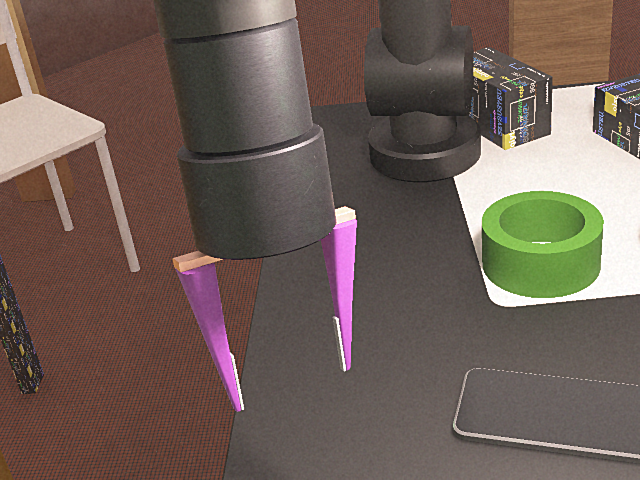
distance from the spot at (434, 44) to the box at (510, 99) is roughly 0.129 metres
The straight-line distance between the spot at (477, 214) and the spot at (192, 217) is 0.482 metres.
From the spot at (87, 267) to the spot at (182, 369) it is 0.616 metres.
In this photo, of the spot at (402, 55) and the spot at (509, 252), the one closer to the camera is the spot at (509, 252).
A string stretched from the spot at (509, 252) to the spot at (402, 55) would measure 0.268 metres.
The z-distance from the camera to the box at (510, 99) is 1.005 metres.
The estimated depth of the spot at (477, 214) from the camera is 0.926 metres.
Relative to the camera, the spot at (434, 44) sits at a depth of 0.929 metres.
